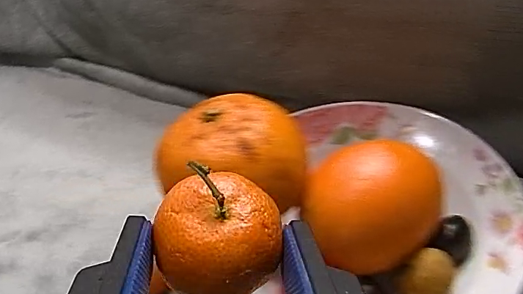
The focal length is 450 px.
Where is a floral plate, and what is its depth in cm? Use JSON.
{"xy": [504, 196], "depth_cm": 20.6}
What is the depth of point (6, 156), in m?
0.347
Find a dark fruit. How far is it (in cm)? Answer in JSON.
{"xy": [455, 234], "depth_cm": 19.6}
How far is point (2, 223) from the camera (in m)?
0.289
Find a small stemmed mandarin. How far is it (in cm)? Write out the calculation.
Pixel: (217, 237)
Endpoints: (157, 210), (278, 265)
Apparent size = √((278 - 157)² + (265 - 210)²) = 133 px
Actual size ≈ 3.5 cm
Distance from the camera = focal length · actual size / apparent size = 450 · 3.5 / 133 = 11.8 cm
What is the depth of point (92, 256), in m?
0.258
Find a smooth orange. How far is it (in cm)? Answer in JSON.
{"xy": [371, 204], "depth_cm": 18.4}
